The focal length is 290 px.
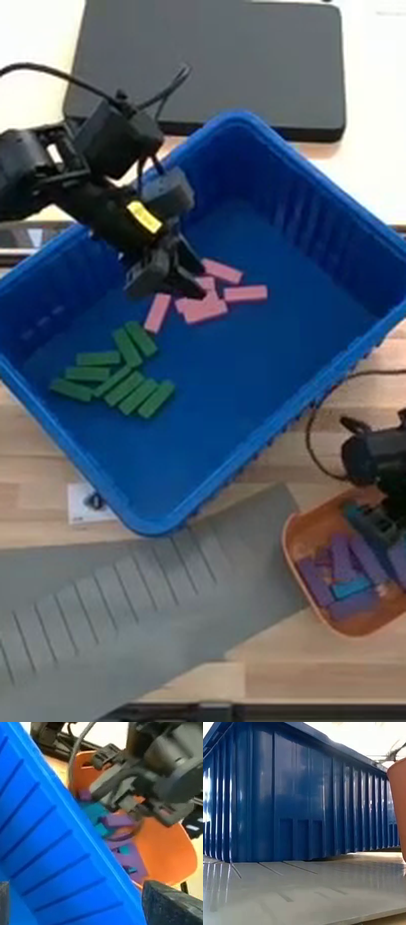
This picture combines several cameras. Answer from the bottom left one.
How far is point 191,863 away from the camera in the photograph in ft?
1.863

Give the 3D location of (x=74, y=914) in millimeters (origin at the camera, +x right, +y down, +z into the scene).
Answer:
(-37, 124, 382)

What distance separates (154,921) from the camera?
0.325 feet

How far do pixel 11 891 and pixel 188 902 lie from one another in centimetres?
39.1

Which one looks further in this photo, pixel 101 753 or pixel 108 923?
pixel 101 753

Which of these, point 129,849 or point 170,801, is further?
point 129,849

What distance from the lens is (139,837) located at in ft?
2.124

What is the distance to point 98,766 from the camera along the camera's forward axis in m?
0.498

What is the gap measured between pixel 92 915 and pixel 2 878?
165mm

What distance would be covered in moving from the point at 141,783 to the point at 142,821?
243 millimetres

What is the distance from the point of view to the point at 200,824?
935 mm

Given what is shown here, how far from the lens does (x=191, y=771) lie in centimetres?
33.8

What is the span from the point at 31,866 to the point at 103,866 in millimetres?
124

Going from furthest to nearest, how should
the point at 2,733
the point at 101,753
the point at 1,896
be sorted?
the point at 101,753
the point at 2,733
the point at 1,896

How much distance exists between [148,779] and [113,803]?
0.060m

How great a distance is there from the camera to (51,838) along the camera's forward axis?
13.90 inches

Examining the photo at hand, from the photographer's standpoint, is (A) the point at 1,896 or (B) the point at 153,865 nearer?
(A) the point at 1,896

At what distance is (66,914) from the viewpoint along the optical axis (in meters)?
0.391

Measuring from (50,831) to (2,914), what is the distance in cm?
26.5

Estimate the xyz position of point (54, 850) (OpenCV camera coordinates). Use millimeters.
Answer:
(-59, 34, 357)

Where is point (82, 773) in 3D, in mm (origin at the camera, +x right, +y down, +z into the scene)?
(-41, -102, 601)

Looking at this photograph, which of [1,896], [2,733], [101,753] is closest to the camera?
[1,896]

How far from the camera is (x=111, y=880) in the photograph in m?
0.325
